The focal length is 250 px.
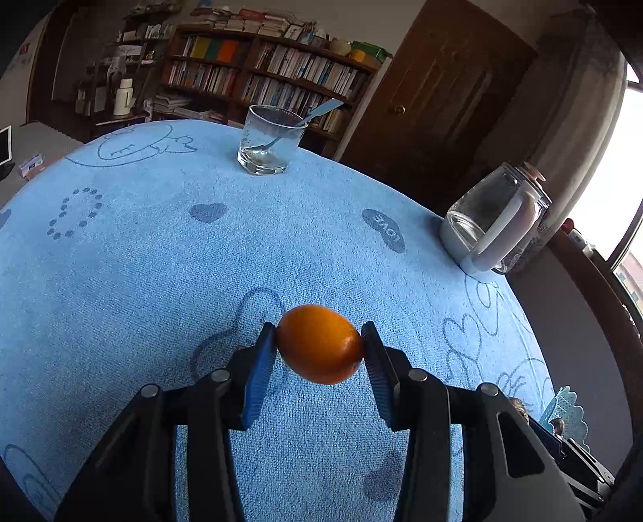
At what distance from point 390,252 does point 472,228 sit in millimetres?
226

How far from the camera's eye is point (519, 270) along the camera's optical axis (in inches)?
32.86

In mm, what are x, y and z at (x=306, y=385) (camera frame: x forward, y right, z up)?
(137, -8, -73)

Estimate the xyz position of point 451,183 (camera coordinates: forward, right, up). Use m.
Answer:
(1.423, 0.892, 0.548)

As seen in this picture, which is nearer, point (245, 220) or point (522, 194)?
point (245, 220)

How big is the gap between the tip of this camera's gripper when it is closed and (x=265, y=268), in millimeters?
73

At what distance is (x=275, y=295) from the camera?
17.0cm

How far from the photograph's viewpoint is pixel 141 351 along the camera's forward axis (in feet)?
0.34

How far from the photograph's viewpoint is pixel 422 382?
7.0cm

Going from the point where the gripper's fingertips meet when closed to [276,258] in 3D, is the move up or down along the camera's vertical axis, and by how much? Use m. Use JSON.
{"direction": "up", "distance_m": 0.040}

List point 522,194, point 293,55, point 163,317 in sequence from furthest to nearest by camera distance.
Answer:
point 293,55 → point 522,194 → point 163,317

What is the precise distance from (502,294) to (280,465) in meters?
0.43

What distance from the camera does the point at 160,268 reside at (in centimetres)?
14.2

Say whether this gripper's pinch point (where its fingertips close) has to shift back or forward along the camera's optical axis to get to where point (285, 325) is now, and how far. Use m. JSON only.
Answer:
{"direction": "back", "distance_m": 0.020}

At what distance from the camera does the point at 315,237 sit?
23.4 cm

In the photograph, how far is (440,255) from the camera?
1.071 ft

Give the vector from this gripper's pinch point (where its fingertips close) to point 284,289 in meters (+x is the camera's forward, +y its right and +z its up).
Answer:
(0.047, -0.025, 0.017)

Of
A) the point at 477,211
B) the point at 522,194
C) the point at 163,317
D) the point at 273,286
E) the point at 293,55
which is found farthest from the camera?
the point at 293,55

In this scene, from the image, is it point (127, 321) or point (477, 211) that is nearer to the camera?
point (127, 321)

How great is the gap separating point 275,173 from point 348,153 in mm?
1528

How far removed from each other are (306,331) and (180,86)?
2.16 metres

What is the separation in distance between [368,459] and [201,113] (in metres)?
2.07

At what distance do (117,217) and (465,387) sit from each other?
0.34m

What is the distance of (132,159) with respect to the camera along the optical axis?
197 mm

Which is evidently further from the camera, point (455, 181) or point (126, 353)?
point (455, 181)

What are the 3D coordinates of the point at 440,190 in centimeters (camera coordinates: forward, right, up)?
(153.0, 85.0, 52.2)

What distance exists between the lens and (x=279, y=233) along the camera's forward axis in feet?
0.71
